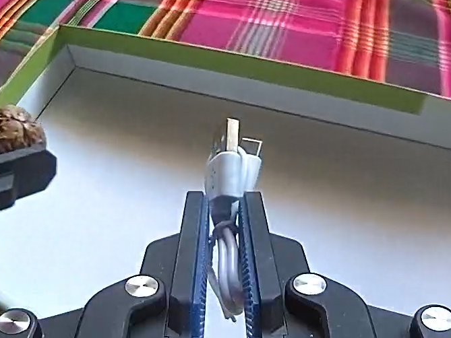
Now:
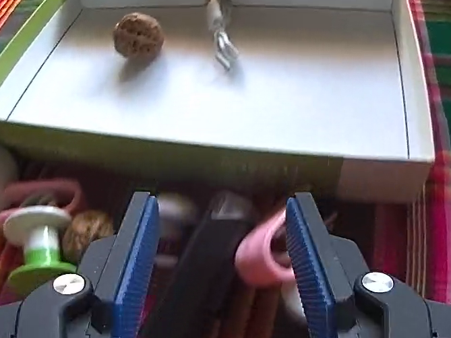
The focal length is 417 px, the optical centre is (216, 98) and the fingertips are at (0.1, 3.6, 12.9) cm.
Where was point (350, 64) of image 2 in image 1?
[405, 231]
